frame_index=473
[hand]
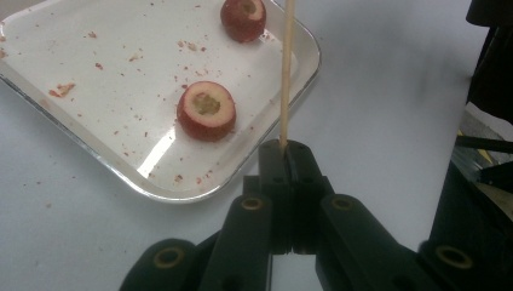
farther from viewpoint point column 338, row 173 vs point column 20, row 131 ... point column 338, row 173
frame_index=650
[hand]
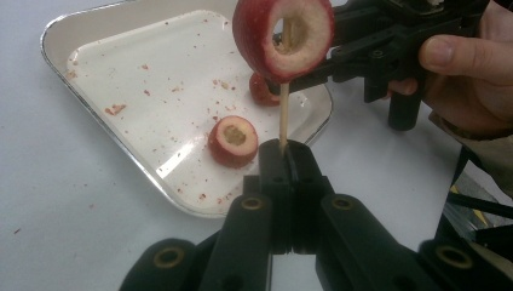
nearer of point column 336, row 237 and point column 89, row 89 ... point column 336, row 237
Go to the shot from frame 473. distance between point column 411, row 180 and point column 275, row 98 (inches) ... 4.5
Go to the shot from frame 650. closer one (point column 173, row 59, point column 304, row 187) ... point column 304, row 187
